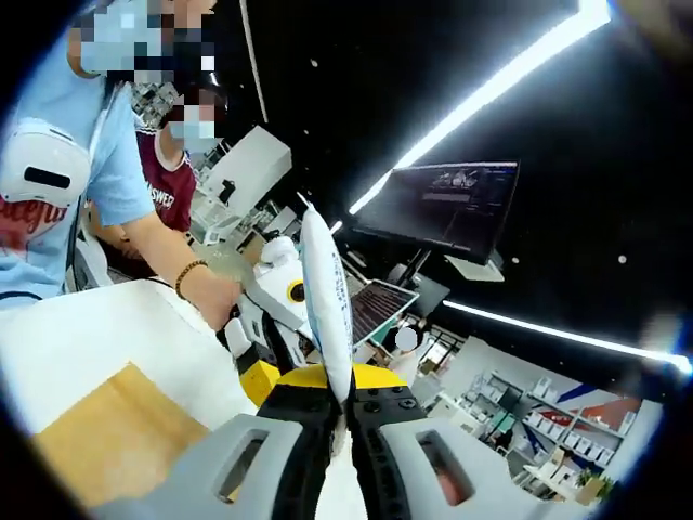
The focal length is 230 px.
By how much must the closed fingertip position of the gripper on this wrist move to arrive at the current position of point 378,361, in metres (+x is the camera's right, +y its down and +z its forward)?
(0.348, 0.992, 2.048)

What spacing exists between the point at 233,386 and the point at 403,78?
2.520 metres

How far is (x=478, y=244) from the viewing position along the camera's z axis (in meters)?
0.482

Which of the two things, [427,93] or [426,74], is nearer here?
[426,74]

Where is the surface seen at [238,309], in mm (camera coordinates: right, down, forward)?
(-99, 47, 196)

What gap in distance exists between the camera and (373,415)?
0.064 metres

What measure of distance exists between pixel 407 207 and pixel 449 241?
252 mm

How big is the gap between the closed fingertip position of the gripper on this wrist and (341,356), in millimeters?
55

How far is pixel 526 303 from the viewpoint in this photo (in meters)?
2.873

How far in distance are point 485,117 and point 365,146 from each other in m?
1.824

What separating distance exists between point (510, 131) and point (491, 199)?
1.736m

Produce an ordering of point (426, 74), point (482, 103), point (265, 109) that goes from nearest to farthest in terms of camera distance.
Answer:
point (482, 103)
point (426, 74)
point (265, 109)

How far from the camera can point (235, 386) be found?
0.300 metres

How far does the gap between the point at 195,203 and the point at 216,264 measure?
968 mm

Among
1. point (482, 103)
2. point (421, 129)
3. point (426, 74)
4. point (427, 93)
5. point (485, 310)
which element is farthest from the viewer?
point (485, 310)

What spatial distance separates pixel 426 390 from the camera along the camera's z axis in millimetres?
2039

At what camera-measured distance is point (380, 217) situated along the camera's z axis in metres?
0.845

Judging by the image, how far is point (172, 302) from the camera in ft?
1.117

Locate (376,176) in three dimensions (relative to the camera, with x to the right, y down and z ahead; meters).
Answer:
(0.517, -1.325, 3.422)

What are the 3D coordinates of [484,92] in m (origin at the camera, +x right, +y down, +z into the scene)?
(0.947, -1.124, 1.000)

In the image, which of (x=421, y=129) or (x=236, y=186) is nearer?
(x=421, y=129)

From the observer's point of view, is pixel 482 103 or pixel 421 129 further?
pixel 421 129

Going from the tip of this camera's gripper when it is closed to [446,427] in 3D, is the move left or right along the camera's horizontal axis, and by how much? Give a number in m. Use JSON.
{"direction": "right", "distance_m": 0.019}

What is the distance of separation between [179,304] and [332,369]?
42.4cm

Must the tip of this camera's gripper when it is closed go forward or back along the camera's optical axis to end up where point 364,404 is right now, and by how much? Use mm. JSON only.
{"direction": "back", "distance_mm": 58}

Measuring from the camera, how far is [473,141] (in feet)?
5.938

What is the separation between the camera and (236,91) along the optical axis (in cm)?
337.0
